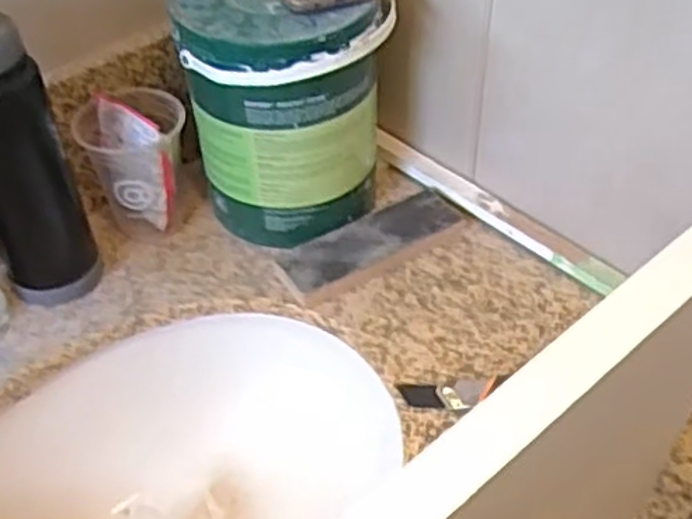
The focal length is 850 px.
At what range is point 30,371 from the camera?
2.314 feet

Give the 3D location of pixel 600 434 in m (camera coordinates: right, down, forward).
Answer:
(0.184, 0.127, 0.609)

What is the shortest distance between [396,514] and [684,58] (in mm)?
455

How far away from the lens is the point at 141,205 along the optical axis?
0.764m

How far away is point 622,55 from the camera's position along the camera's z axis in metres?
0.636

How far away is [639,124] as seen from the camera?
2.153 feet

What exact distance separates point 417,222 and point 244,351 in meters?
0.224

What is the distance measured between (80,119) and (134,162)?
0.065 meters

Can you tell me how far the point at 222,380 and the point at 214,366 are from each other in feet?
0.057

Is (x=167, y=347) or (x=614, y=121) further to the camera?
(x=167, y=347)

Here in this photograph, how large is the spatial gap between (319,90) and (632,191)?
267mm

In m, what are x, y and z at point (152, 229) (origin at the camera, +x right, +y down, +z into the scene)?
(-0.185, -0.029, 0.811)

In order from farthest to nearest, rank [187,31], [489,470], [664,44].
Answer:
1. [187,31]
2. [664,44]
3. [489,470]

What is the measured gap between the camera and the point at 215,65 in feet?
2.185

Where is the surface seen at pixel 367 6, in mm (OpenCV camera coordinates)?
(17, -202, 684)

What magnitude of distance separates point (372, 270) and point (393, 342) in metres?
0.076

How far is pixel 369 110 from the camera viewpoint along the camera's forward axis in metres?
0.739

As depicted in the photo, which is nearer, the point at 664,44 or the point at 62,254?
the point at 664,44

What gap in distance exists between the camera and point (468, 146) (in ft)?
2.652

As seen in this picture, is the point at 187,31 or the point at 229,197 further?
the point at 229,197

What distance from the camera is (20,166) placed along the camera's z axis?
0.672 meters

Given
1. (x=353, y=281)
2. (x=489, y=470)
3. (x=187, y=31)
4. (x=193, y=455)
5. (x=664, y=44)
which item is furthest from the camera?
(x=193, y=455)

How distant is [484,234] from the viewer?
805 mm
